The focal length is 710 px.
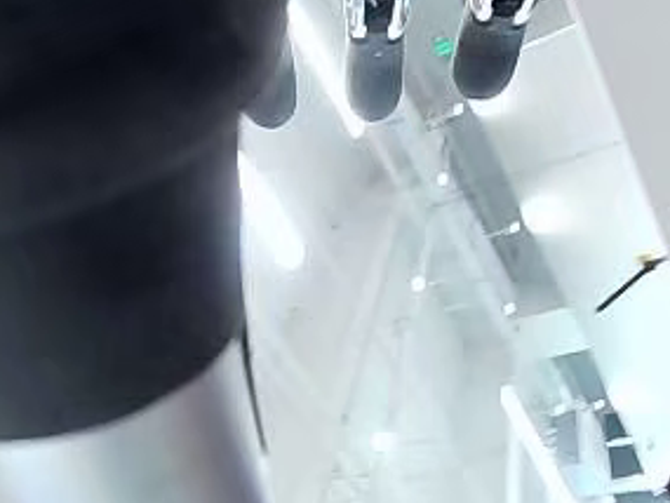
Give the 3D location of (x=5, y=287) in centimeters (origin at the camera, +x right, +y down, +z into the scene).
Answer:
(-2.9, 0.3, 6.1)

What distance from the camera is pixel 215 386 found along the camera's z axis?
0.240 ft

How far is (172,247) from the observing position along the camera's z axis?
2.42 inches

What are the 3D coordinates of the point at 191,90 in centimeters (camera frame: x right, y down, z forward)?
(-1.1, -1.2, 5.5)

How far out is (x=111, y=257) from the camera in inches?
2.35

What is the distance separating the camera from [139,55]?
0.051 m

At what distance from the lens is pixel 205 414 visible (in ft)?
0.237

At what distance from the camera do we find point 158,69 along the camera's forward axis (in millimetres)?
53

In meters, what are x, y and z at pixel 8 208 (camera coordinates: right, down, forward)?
(-0.027, -0.004, 0.057)

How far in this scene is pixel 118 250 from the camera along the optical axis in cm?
5.9

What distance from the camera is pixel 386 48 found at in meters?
0.171

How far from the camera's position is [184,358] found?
70 millimetres
